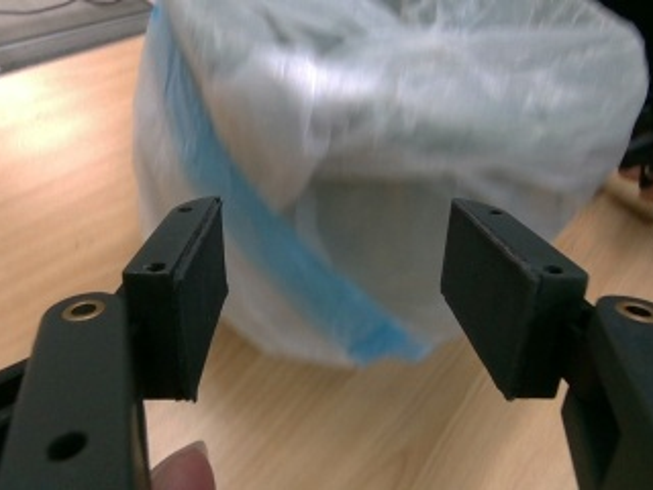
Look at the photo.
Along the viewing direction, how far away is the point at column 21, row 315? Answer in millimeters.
275
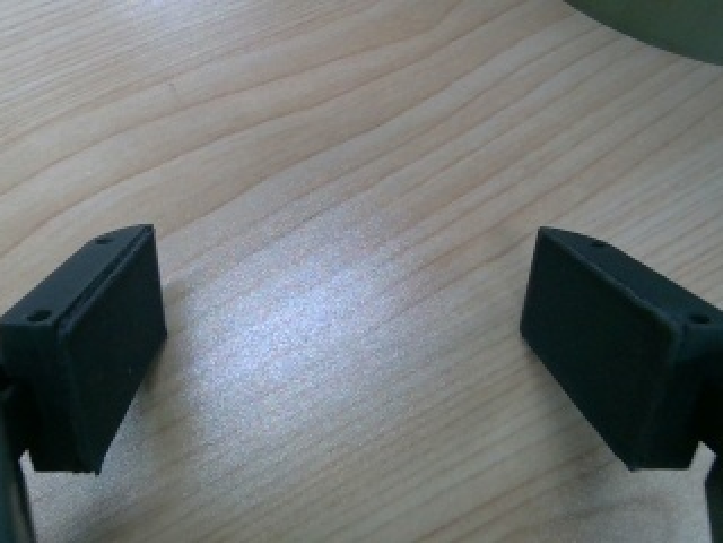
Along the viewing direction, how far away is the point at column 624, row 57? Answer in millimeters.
146
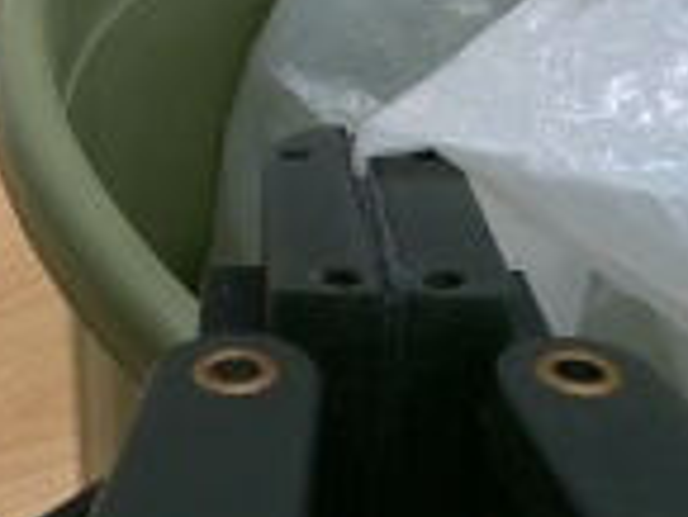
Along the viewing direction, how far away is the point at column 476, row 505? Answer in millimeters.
86
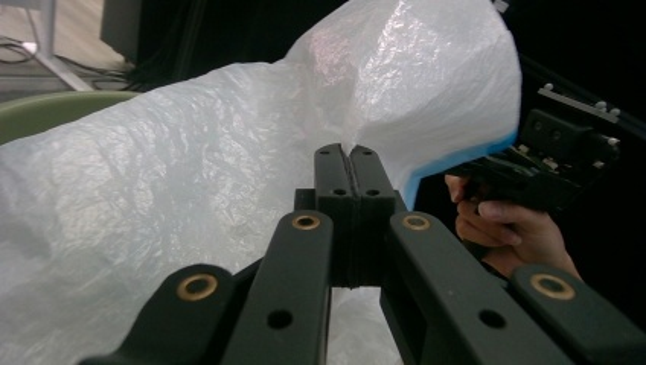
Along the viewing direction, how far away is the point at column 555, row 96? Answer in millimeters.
246
